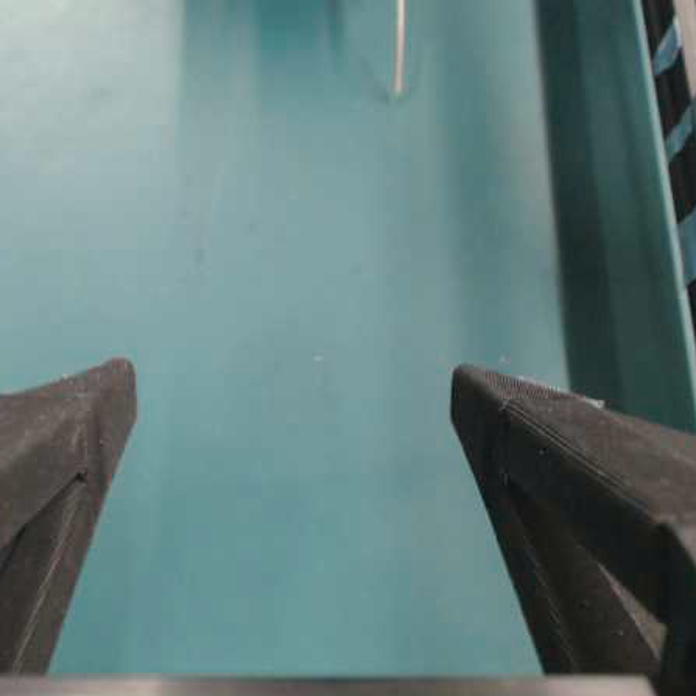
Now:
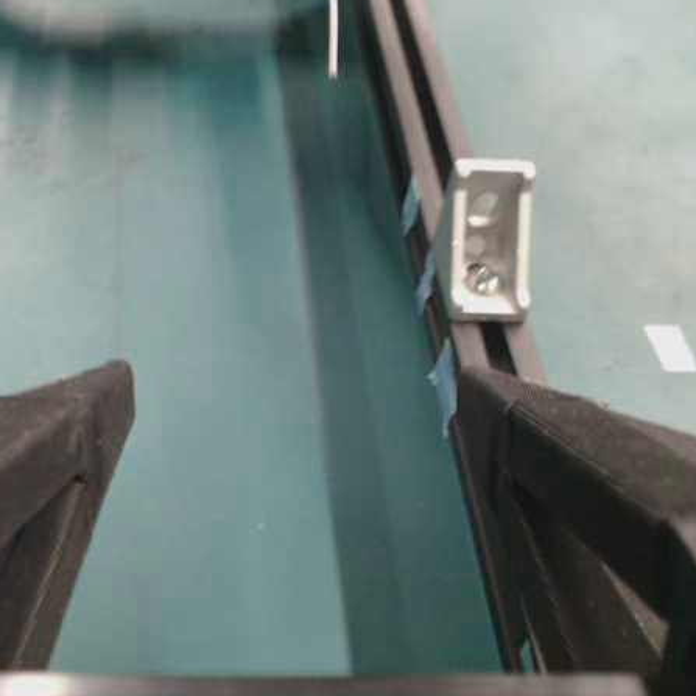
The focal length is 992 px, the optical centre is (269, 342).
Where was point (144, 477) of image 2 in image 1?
[399, 308]
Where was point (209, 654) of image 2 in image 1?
[460, 473]
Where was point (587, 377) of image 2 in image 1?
out of view
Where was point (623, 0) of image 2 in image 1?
out of view
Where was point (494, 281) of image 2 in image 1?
out of view
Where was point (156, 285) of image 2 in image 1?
[402, 111]
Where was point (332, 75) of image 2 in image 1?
out of view
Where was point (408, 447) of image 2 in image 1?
[640, 292]
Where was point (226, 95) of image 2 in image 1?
out of view
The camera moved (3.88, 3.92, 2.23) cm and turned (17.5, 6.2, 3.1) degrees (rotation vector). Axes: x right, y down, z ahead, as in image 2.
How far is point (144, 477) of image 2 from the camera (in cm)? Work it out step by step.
Same point in image 1: (399, 308)
Lens distortion: small
Corrected for the turn = (399, 308) rotated by (-17.5, -6.2, -3.1) degrees = (299, 613)
Parallax in x = 299 - 144 = 155 px
Pixels from centre = 299 - 269 = 30 px
Depth = (focal length * move right - pixels from centre * move ahead) / parallax = (992 * 3.88 - 30 * 2.23) / 155 = (3848.96 - 66.9) / 155 = 3782.06 / 155 = 24.4 cm
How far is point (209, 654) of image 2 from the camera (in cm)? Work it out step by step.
Same point in image 1: (460, 473)
Lens distortion: small
Corrected for the turn = (460, 473) rotated by (-17.5, -6.2, -3.1) degrees = (378, 791)
Parallax in x = 378 - 209 = 169 px
Pixels from centre = 378 - 269 = 109 px
Depth = (focal length * move right - pixels from centre * move ahead) / parallax = (992 * 3.88 - 109 * 2.23) / 169 = (3848.96 - 243.07) / 169 = 3605.89 / 169 = 21.3 cm
